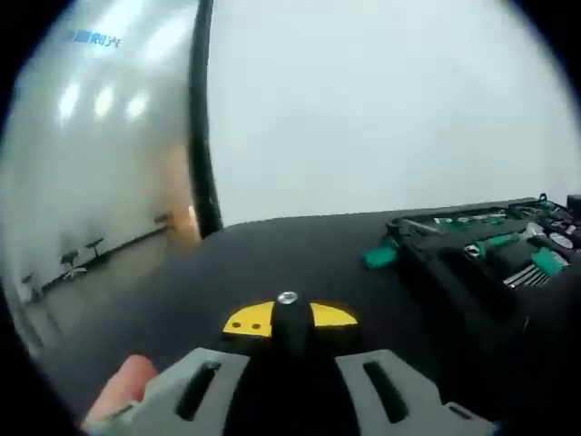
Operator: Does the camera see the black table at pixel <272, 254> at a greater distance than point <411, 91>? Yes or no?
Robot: no
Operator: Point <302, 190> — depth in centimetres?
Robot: about 49.2 centimeters
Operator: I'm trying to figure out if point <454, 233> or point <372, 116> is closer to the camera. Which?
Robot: point <454, 233>
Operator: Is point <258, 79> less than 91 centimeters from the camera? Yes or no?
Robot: yes
